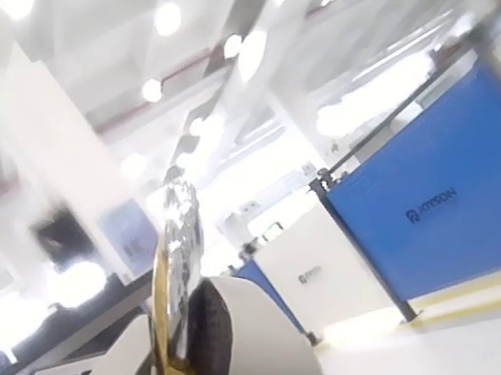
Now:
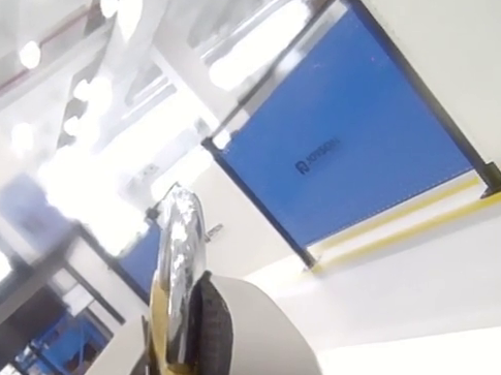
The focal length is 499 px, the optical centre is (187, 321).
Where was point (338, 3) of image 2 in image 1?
[467, 56]
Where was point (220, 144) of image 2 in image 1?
[328, 187]
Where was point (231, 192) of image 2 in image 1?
[333, 235]
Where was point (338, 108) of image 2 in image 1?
[455, 161]
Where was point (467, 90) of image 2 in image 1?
out of view
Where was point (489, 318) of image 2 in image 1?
out of view
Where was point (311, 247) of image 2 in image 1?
[413, 300]
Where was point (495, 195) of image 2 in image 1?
out of view
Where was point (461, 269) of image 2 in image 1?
out of view
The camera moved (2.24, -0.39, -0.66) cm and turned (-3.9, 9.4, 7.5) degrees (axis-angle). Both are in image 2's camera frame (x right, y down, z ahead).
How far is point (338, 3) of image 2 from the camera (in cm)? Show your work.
Same point in image 1: (467, 56)
Lens distortion: too large to triangulate
Estimated depth: about 213.5 cm
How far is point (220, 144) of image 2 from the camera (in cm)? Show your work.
Same point in image 1: (328, 187)
Lens distortion: small
Without the rotation = (328, 187) rotated by (3.9, -9.4, -7.5) degrees = (225, 142)
Shift in x = 225 - 220 = 5 px, too small to triangulate
Estimated depth: about 333.5 cm
